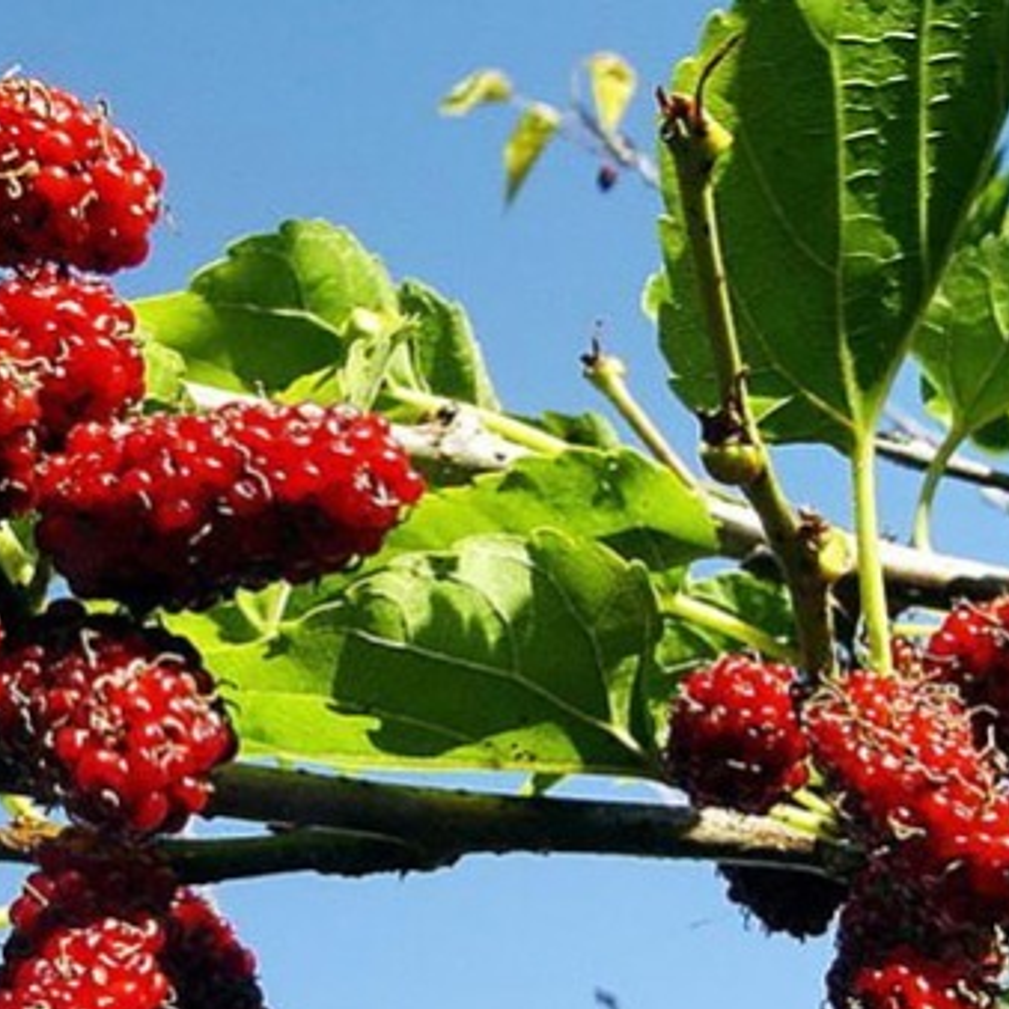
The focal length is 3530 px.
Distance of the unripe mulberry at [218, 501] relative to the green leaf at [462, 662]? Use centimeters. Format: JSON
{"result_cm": 5.1}
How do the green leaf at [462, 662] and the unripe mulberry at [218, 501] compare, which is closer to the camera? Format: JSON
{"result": "unripe mulberry"}
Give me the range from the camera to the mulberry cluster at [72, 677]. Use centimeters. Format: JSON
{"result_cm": 24.0}
